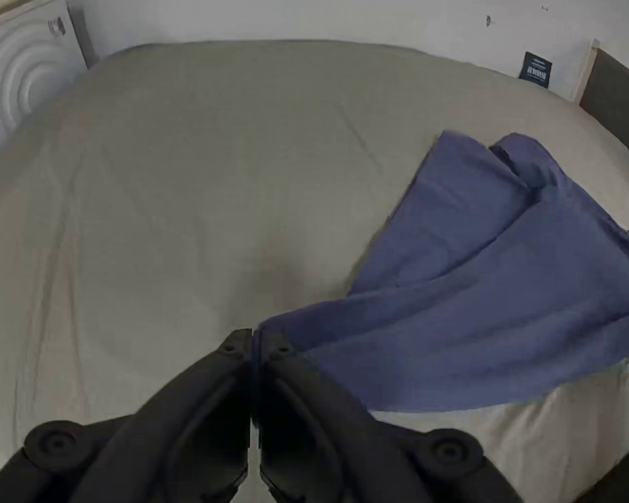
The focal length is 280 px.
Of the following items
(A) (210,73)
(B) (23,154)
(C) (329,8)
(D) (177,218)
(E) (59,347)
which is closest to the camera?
(E) (59,347)

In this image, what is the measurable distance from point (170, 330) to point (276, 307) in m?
0.093

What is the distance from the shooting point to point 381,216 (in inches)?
11.71

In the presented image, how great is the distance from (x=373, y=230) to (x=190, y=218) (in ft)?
0.630

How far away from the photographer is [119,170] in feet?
1.015

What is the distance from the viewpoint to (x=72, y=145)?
0.337 m

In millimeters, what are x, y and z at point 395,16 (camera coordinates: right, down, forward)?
(327, -772, 709)

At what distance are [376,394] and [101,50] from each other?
141.4 cm

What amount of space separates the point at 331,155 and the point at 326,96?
184 mm

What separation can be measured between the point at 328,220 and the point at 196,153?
0.204 m

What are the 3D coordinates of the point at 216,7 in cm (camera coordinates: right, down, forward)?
(-29.6, -84.0, 66.7)

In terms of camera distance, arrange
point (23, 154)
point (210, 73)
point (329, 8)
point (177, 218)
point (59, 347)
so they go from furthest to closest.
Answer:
1. point (329, 8)
2. point (210, 73)
3. point (23, 154)
4. point (177, 218)
5. point (59, 347)

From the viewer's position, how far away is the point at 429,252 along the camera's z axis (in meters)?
0.251

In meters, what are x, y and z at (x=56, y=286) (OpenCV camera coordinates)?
(-0.270, 0.048, 0.209)

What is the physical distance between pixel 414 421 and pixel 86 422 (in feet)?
0.848

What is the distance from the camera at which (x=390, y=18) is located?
0.714 meters

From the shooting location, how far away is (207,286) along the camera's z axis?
0.235 meters

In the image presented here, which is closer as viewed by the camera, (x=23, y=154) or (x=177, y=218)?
(x=177, y=218)

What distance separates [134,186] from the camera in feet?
0.964

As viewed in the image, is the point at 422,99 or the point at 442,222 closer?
the point at 442,222

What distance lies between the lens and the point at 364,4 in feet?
2.225

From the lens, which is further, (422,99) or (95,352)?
(422,99)

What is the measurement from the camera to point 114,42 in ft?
2.299
